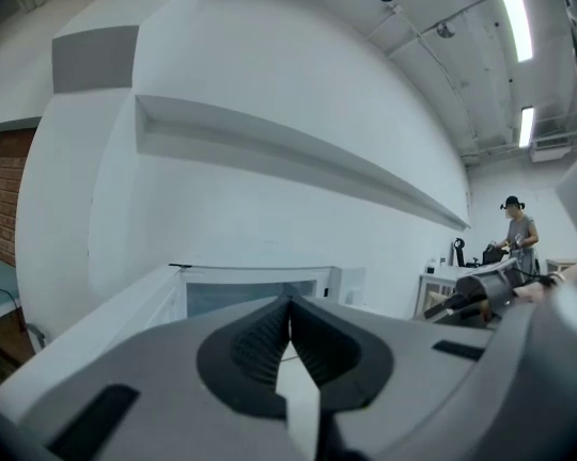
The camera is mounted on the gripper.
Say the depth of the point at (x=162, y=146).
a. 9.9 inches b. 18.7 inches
b

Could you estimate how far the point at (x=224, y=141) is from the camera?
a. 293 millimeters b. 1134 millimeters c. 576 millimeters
c

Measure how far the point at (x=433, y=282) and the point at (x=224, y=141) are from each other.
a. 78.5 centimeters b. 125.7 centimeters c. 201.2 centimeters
c

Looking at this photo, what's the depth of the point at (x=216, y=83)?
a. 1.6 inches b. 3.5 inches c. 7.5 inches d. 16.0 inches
d

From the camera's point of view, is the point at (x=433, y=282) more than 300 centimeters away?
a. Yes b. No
b

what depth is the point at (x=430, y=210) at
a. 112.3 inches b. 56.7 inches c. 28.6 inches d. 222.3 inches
b

